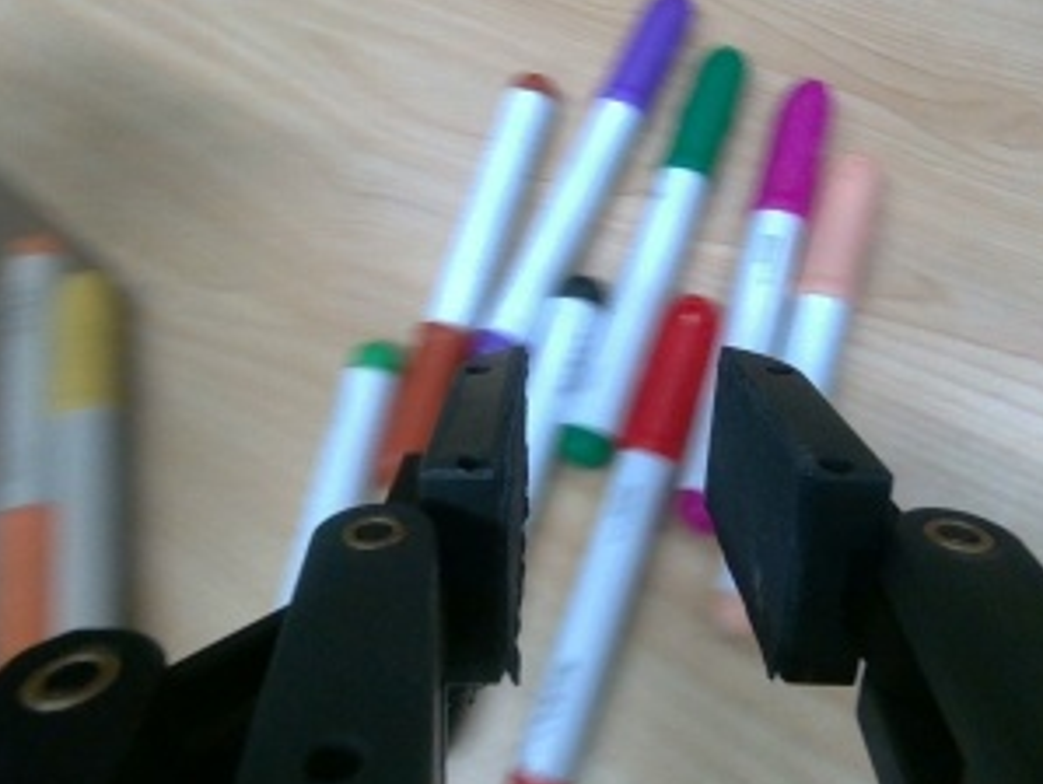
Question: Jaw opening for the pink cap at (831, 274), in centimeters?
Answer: About 1.5 cm

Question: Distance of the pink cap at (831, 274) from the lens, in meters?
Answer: About 0.203 m

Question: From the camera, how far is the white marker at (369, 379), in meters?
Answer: About 0.214 m

